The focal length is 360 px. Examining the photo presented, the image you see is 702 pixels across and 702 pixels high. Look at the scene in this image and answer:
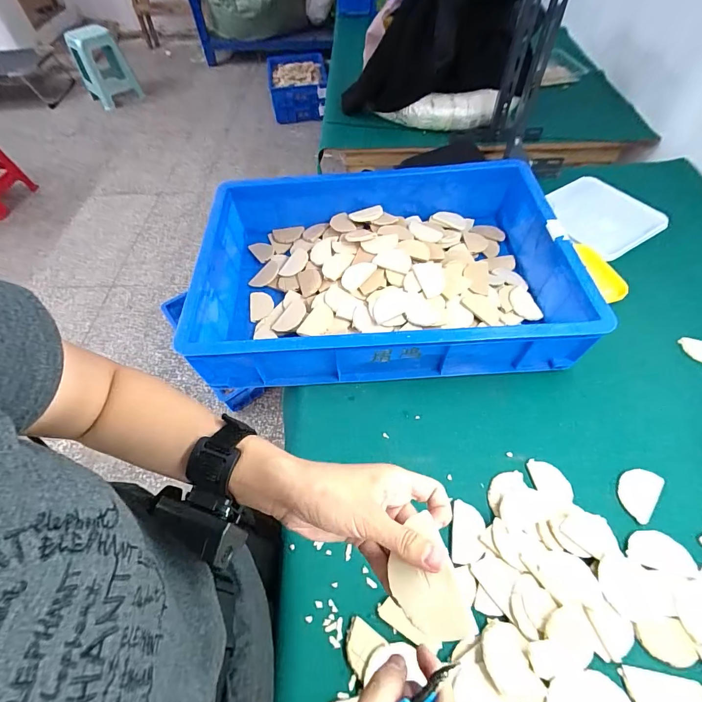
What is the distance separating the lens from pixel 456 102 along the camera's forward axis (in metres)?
0.998

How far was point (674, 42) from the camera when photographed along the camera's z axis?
1001mm

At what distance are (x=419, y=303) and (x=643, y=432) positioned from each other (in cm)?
37.6

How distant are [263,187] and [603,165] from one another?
95.3 centimetres

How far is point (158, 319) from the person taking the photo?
1.692 m

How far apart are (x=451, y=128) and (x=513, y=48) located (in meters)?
0.229

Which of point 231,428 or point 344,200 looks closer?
point 231,428

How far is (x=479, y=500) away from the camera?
1.573 ft

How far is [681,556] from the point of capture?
1.417 ft

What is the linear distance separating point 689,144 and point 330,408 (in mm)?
1186

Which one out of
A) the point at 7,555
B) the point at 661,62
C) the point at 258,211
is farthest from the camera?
the point at 661,62

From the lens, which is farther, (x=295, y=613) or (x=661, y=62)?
(x=661, y=62)

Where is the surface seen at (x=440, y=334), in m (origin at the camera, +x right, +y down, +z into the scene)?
(0.121, -0.022, 0.492)

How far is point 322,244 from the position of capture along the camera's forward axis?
0.734 metres

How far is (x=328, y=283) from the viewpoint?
2.154 ft

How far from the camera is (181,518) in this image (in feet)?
0.914

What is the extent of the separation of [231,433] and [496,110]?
3.578ft

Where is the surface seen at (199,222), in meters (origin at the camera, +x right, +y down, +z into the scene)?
(-0.870, -0.743, 2.099)

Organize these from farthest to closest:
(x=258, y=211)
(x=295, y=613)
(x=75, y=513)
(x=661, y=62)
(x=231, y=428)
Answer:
(x=661, y=62), (x=258, y=211), (x=295, y=613), (x=231, y=428), (x=75, y=513)

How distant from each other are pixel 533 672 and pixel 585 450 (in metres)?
0.277

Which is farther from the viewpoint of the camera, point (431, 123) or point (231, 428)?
point (431, 123)

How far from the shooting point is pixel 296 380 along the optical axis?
1.936 ft

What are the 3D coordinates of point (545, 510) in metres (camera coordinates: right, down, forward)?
(0.243, 0.199, 0.456)
